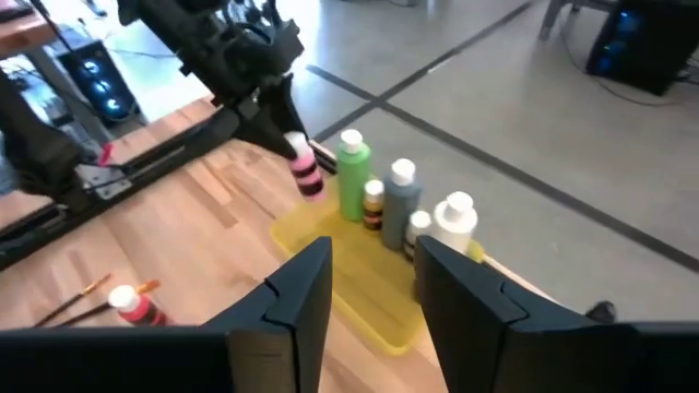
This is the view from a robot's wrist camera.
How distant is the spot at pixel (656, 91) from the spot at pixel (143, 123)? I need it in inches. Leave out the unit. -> 123.4
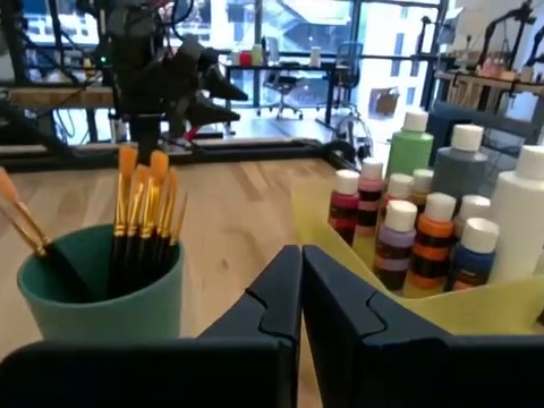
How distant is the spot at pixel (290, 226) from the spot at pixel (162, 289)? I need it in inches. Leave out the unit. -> 13.2
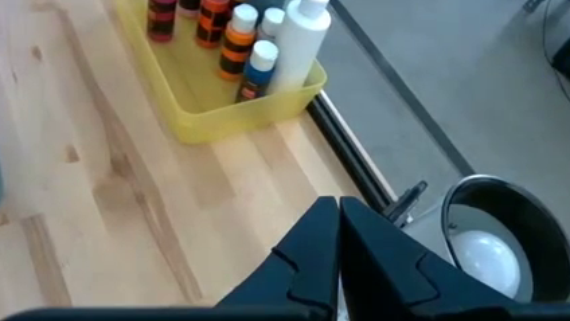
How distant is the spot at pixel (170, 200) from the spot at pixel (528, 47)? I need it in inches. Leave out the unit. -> 103.6
